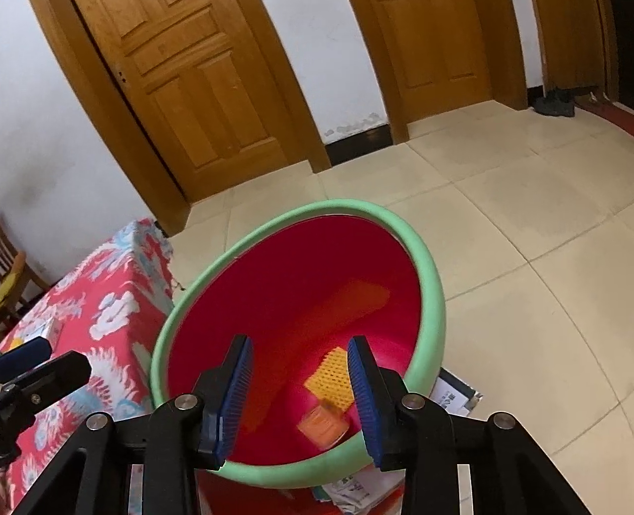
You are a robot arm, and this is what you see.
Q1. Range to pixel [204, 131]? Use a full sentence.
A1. The range from the camera to pixel [204, 131] is 1.529 metres.

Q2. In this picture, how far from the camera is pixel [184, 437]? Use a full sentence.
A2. The z-distance from the camera to pixel [184, 437] is 0.061 metres.

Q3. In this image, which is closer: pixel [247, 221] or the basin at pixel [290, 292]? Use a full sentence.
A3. Between pixel [247, 221] and the basin at pixel [290, 292], the one that comes first in depth is the basin at pixel [290, 292].

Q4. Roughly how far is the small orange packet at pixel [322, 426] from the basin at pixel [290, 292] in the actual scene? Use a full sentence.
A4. Taking depth into account, the small orange packet at pixel [322, 426] and the basin at pixel [290, 292] are 0.170 metres apart.

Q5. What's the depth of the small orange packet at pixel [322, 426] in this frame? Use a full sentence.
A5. The camera's distance to the small orange packet at pixel [322, 426] comes out to 0.333 metres.

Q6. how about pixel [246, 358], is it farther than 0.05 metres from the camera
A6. Yes

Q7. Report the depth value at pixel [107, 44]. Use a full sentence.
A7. Along the camera's viewing axis, pixel [107, 44] is 1.071 metres out.

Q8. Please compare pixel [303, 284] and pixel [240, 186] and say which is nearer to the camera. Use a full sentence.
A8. Looking at pixel [303, 284] and pixel [240, 186], what sits nearer the lens is pixel [303, 284].

